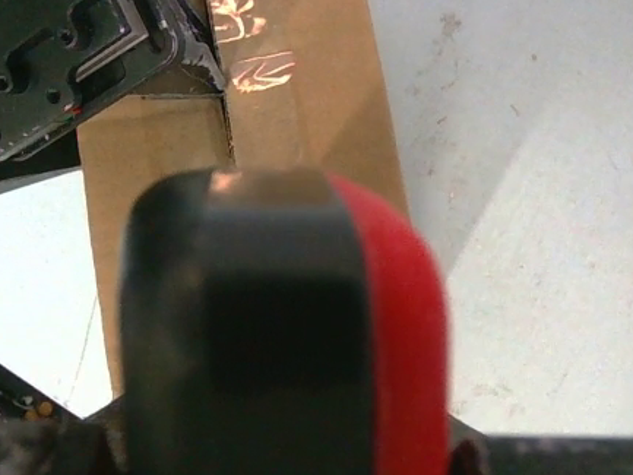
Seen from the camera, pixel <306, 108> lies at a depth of 19.1 cm.
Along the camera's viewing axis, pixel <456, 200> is 31.6 cm out.
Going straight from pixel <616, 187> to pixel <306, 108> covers 19.7 cm.
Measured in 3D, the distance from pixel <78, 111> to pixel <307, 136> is 6.9 cm.
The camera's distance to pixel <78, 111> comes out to 14.6 cm.
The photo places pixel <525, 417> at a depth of 30.0 cm.
